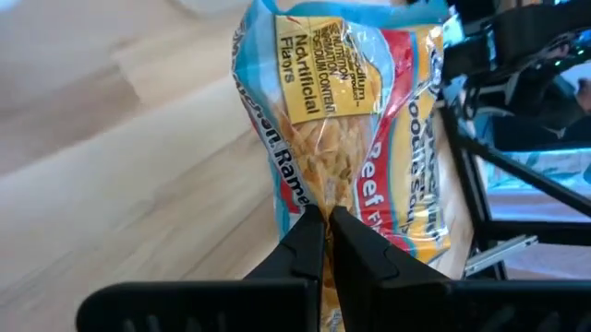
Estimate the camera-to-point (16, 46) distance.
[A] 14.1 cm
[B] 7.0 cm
[A] 14.1 cm
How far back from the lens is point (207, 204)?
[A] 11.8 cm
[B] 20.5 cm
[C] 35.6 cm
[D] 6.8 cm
[B] 20.5 cm
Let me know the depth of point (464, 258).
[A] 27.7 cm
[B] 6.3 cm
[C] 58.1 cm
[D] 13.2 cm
[C] 58.1 cm
